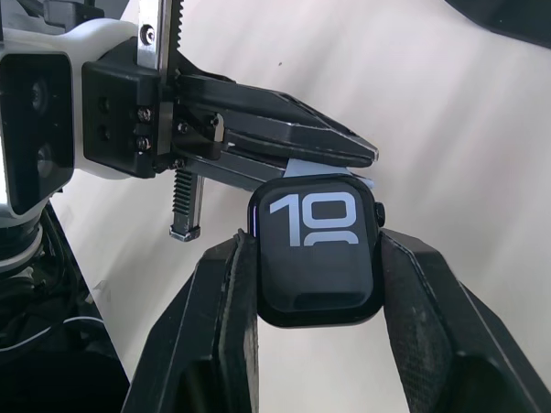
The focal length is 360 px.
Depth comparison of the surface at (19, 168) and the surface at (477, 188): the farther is the surface at (477, 188).
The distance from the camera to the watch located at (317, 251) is 9.5 cm.
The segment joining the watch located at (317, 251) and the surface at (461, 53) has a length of 16.3 cm.
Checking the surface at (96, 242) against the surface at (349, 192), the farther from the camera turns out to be the surface at (96, 242).
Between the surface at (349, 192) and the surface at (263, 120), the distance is 4.2 cm.
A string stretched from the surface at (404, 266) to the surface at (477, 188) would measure 11.4 cm.
